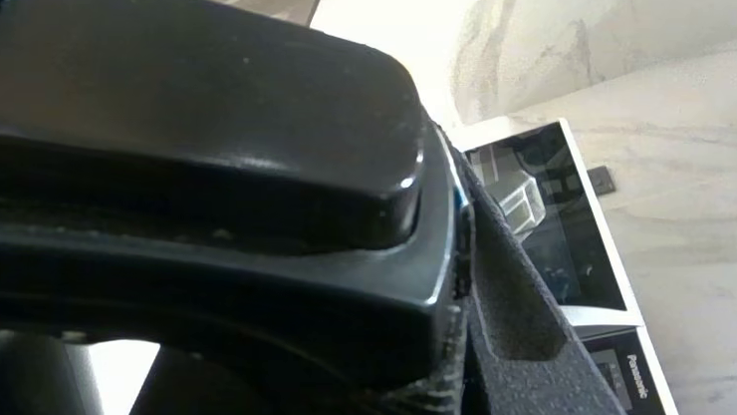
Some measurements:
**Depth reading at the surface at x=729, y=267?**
105.7 cm

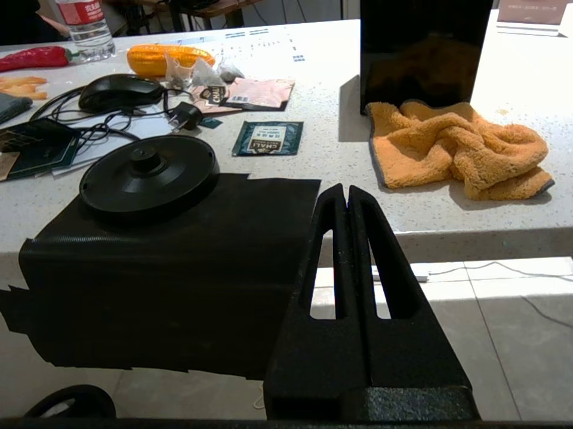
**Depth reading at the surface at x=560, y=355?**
104.9 cm

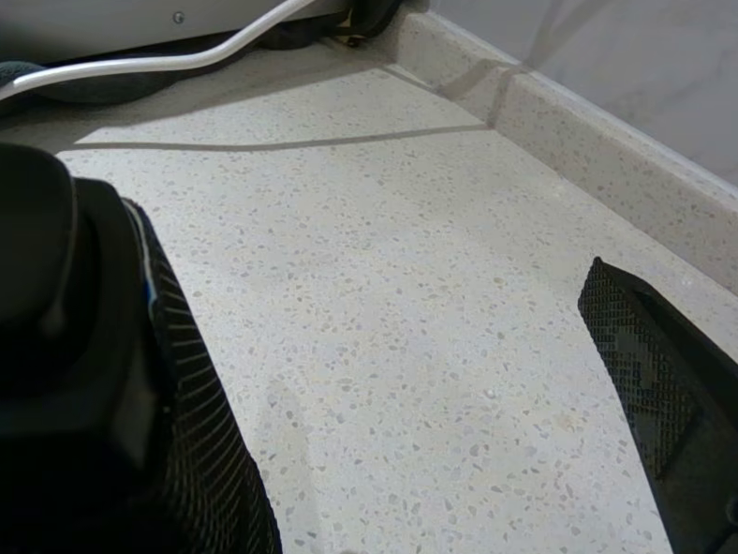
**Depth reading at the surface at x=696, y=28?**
34.9 cm

